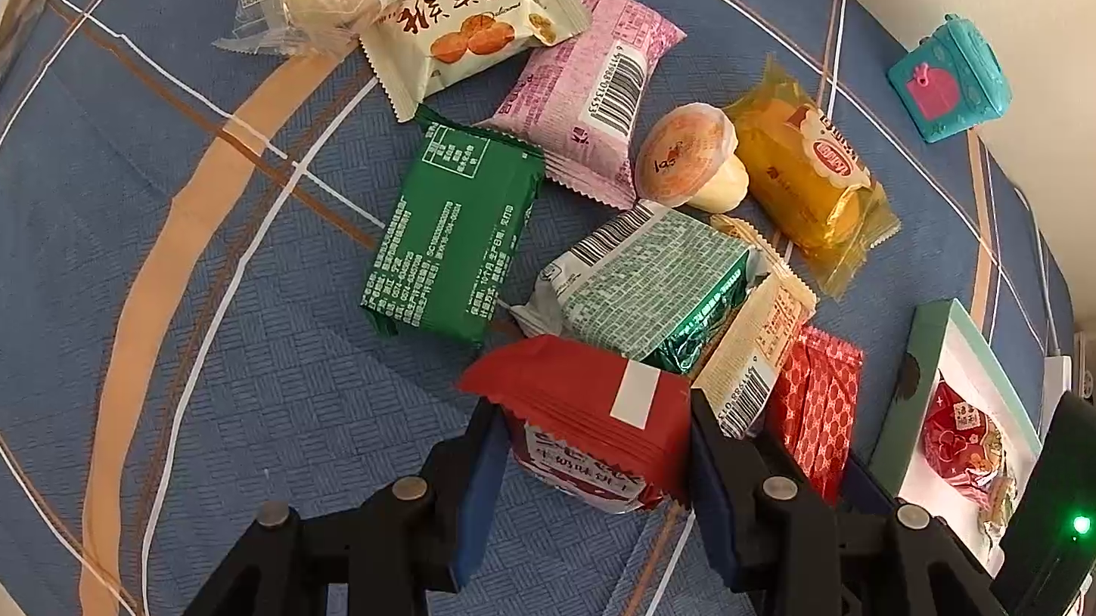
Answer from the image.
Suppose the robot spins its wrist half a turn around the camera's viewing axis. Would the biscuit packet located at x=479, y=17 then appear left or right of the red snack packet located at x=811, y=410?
right
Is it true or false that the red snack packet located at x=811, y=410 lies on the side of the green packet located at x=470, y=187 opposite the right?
false
